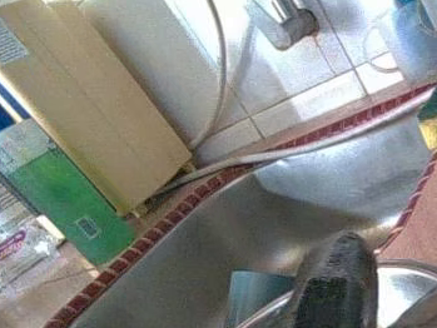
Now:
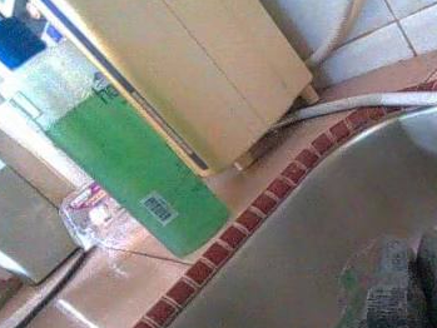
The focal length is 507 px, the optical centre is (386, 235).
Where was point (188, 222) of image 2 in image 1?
[106, 239]
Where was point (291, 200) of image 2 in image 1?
[181, 225]
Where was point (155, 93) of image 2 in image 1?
[83, 157]
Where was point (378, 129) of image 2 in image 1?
[240, 180]
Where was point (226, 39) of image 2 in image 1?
[132, 127]
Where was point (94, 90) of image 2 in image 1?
[48, 149]
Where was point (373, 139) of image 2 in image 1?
[238, 187]
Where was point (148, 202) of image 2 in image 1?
[80, 222]
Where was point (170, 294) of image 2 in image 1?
[98, 280]
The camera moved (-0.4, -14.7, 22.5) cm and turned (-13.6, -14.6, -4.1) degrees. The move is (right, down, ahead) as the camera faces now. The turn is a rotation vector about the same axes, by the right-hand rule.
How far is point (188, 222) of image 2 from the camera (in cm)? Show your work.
In image 1: (106, 239)
Lens distortion: small
With the camera's turn undone = (106, 239) rotated by (13.6, 14.6, 4.1) degrees = (256, 107)
Disparity in y = 107 - 222 = -115 px
Pixels from centre = 107 - 235 = -128 px
Depth = (focal length · move down - pixels from centre · move ahead) / disparity = (507 · (-14.7) - (-128) · 22.5) / (-115) = (-7452.9 - (-2880)) / (-115) = -4572.9 / (-115) = 39.8 cm
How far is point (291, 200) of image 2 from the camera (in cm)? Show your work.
In image 1: (181, 225)
Lens distortion: small
With the camera's turn undone = (181, 225) rotated by (13.6, 14.6, 4.1) degrees = (321, 96)
Disparity in y = 96 - 200 = -104 px
Pixels from centre = 96 - 235 = -139 px
Depth = (focal length · move down - pixels from centre · move ahead) / disparity = (507 · (-14.7) - (-139) · 22.5) / (-104) = (-7452.9 - (-3127.5)) / (-104) = -4325.4 / (-104) = 41.6 cm
